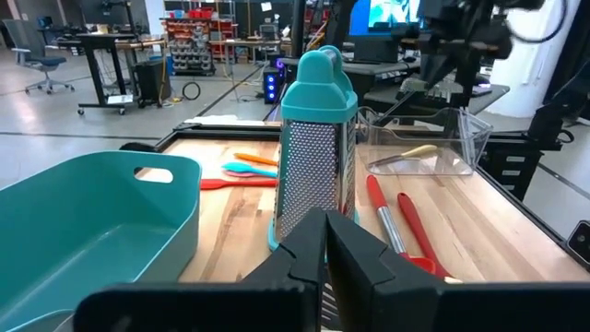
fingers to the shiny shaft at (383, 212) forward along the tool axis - 31.3 cm
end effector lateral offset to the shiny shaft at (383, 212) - right by 12.2 cm
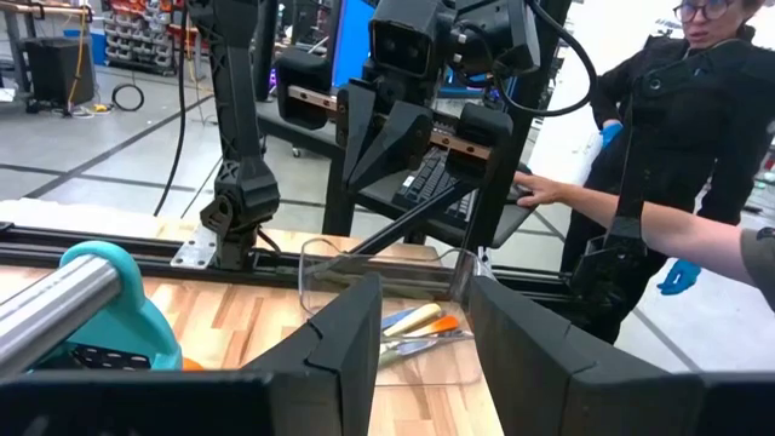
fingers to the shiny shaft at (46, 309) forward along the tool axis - 3.2 cm
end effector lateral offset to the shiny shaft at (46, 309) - left by 14.3 cm
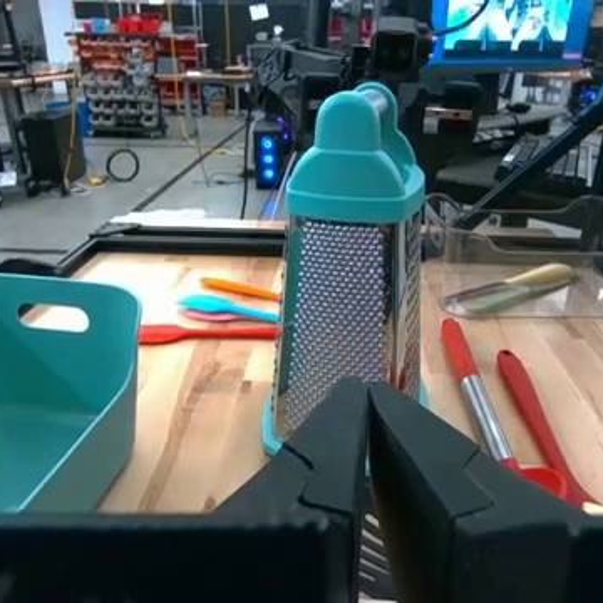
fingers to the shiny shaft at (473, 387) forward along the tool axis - 30.8 cm
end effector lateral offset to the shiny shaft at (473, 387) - right by 12.0 cm
